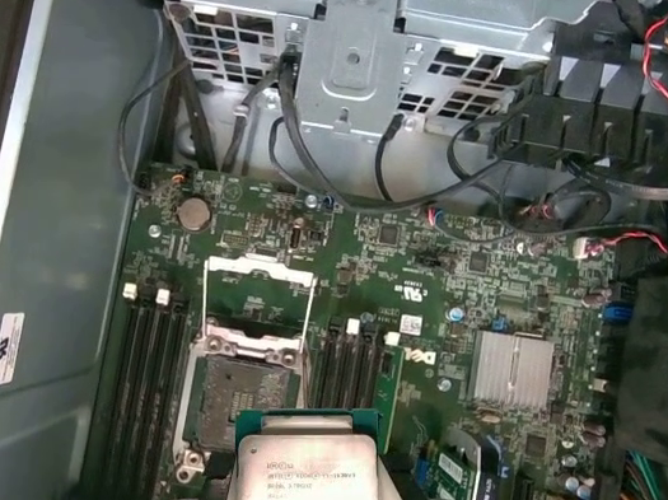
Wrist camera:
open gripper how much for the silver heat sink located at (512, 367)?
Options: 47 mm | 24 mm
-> 47 mm
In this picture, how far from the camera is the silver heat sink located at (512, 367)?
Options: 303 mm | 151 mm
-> 303 mm
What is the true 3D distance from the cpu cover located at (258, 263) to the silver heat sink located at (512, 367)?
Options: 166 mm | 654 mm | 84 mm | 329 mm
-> 166 mm
